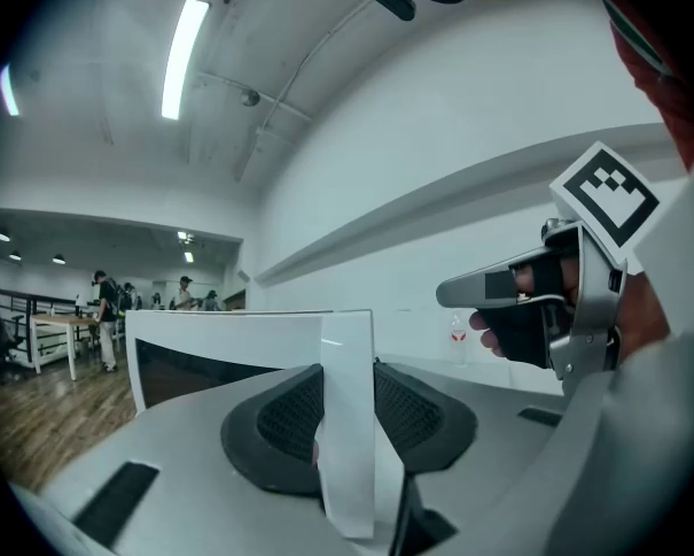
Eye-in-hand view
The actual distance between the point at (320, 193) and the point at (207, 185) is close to 228 cm.
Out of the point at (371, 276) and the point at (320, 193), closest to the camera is the point at (371, 276).
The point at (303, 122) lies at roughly 157 cm from the camera.
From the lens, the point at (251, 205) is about 257 cm away.
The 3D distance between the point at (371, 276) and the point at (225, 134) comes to 265 cm.
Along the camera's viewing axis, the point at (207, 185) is 208 cm out.
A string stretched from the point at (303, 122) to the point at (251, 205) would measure 158 cm.
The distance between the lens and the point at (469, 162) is 51 cm.
